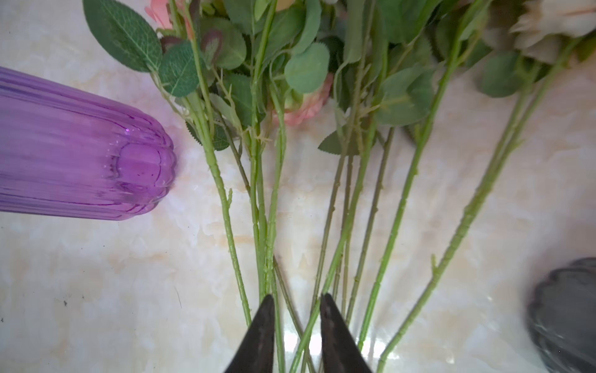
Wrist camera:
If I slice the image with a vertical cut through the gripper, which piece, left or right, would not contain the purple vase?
right

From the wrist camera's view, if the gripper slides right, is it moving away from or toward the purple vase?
away from

